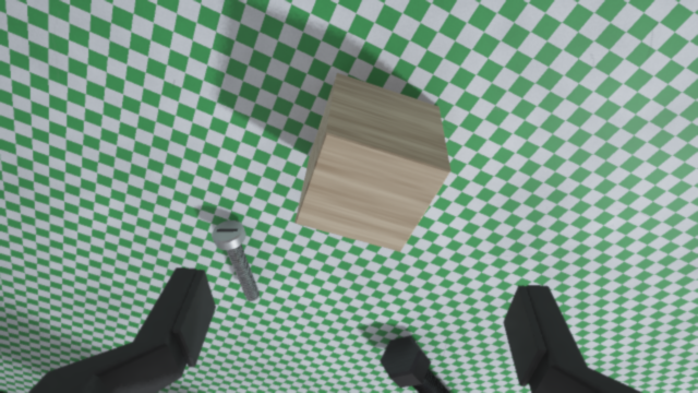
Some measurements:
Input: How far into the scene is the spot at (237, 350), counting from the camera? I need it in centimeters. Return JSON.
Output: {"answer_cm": 36.9}
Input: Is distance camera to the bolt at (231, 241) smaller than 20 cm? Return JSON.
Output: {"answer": false}
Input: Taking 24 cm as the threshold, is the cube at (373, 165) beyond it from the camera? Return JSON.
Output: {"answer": false}
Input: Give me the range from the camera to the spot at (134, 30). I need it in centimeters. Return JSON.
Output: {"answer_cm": 18.8}
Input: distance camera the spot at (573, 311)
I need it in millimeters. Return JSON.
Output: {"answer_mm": 303}
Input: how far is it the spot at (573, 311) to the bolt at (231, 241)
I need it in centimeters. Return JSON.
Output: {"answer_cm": 23.8}
